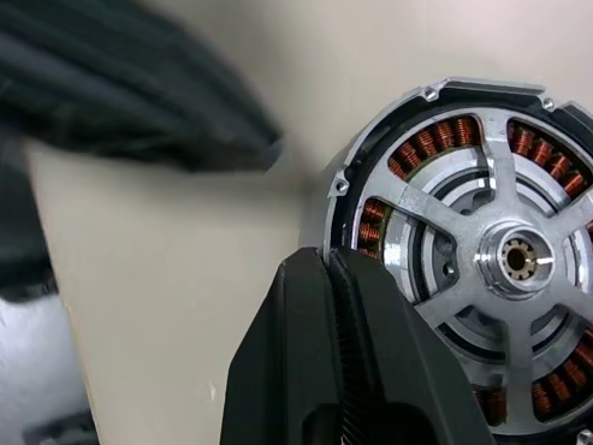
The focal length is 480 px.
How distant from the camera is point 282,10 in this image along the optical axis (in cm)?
14.2

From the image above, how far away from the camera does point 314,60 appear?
142mm

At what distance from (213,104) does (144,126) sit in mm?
14

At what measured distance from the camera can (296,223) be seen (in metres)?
0.134

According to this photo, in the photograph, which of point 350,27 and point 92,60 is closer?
point 92,60

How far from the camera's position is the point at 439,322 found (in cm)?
10.6

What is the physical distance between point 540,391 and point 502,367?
0.45 inches

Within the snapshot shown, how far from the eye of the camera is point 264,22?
0.140m

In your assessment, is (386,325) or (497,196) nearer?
(386,325)

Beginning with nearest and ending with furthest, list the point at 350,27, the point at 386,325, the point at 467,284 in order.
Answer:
the point at 386,325
the point at 467,284
the point at 350,27

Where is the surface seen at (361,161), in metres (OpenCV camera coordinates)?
(0.015, -0.014, 0.114)

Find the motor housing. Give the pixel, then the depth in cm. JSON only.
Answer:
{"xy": [464, 94], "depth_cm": 11.8}

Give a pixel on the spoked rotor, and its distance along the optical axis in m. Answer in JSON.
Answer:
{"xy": [516, 257], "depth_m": 0.109}

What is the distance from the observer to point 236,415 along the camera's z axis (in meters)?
0.061

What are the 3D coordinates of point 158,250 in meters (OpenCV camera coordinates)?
(-0.036, 0.008, 0.124)

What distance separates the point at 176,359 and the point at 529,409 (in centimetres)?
8.4

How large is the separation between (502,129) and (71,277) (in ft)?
0.367

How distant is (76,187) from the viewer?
118 mm

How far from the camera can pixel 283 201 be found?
134 mm
